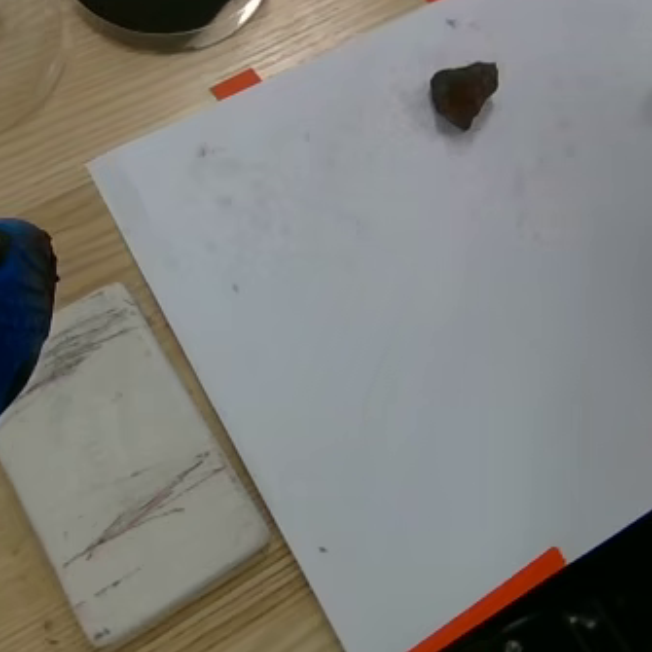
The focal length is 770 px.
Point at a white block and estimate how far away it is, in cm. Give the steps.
Pixel: (129, 466)
Edge pixels: (26, 515), (198, 412)
Size in pixels = sqrt((198 - 26)^2 + (515 - 412)^2) = 200 px
Actual size: about 6.2 cm
Depth = focal length * actual size / size in pixels = 770 * 6.2 / 200 = 23.9 cm
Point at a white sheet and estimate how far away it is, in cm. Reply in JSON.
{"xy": [489, 290], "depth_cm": 28.6}
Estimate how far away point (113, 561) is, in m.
0.236
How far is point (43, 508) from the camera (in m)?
0.242
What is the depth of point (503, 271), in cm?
28.9
